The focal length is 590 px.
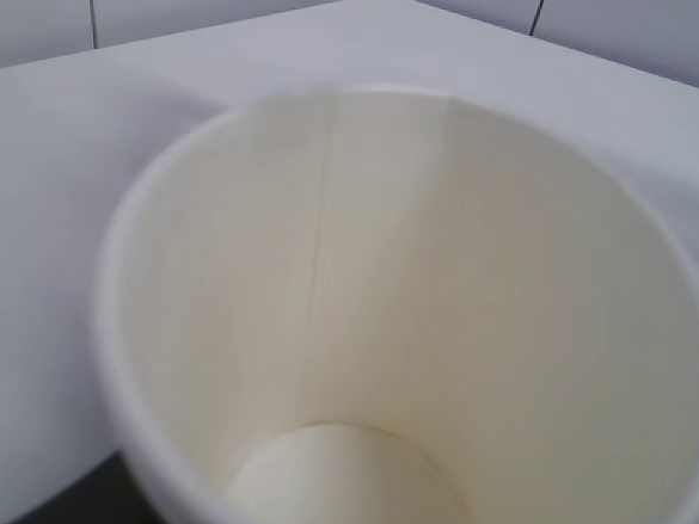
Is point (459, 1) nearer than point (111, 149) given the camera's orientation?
No

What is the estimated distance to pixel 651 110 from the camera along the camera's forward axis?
0.450 metres

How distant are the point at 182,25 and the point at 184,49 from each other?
47mm

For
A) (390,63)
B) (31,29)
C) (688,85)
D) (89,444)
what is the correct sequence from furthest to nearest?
1. (688,85)
2. (390,63)
3. (31,29)
4. (89,444)

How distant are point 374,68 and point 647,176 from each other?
19.8 cm

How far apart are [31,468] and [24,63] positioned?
290 millimetres

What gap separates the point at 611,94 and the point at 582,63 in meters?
0.073

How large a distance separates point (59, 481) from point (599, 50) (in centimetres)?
56.1

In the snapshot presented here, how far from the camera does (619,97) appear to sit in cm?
46.2

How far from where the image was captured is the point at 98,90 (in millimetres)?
333

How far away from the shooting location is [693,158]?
0.383 meters

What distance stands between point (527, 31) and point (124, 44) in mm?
374

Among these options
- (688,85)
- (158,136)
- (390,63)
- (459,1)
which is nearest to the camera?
(158,136)

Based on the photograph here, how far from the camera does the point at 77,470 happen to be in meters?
0.150

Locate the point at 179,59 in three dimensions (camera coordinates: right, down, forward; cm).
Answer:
(-11.2, -13.4, 38.7)

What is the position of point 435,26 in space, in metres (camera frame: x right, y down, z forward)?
(0.080, -0.220, 0.547)

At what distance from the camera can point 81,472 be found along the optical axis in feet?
0.493

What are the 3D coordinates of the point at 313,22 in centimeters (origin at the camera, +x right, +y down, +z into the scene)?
(-3.0, -20.4, 49.7)

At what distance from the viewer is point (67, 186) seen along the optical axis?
0.253m

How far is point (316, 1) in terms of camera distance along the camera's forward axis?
1.826 ft

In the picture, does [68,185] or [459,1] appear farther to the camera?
[459,1]

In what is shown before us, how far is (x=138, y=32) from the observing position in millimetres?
405

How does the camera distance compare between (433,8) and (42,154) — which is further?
(433,8)
